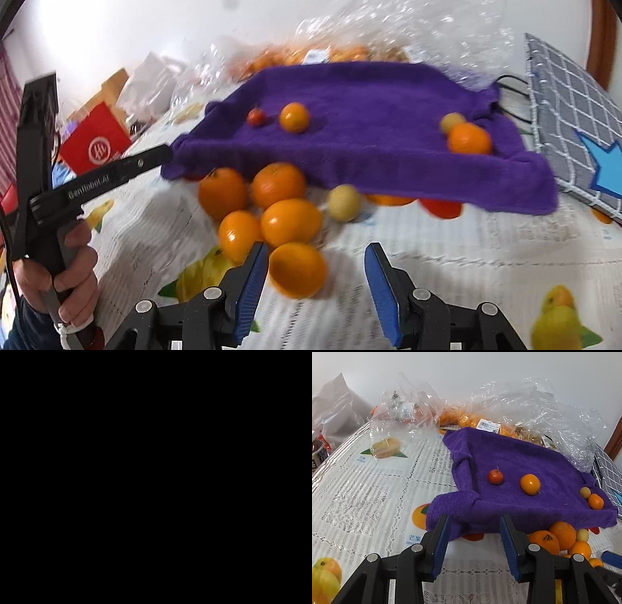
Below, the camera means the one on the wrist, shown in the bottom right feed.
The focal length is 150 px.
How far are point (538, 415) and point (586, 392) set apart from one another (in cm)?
26.9

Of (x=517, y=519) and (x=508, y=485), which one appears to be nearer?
(x=517, y=519)

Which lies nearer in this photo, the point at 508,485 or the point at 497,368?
the point at 508,485

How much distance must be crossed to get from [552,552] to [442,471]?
18.6 cm

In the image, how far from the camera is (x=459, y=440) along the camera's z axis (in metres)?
0.27

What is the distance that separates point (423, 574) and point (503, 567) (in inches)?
4.04

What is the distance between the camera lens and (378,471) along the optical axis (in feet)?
0.66

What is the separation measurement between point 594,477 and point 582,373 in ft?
1.23

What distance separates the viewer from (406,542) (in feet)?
0.44

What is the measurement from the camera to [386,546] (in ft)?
0.41

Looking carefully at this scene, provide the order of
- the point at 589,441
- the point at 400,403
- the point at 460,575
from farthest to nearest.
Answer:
the point at 589,441, the point at 400,403, the point at 460,575

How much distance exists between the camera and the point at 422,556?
0.07m

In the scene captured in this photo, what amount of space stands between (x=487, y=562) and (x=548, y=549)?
63mm

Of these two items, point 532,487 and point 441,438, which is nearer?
point 532,487

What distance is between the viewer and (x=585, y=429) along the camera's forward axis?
0.32 metres

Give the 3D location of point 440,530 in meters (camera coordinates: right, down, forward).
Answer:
(-0.018, 0.034, 0.094)

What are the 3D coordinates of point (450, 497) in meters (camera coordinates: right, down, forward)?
(-0.016, 0.019, 0.149)

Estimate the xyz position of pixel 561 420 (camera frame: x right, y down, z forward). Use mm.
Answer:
(269, -166, 358)

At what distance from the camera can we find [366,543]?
12.0 cm

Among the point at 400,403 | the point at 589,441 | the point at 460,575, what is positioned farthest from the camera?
the point at 589,441

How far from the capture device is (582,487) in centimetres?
26.9

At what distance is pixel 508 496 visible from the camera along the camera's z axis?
0.22m

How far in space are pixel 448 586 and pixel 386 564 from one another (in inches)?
2.82
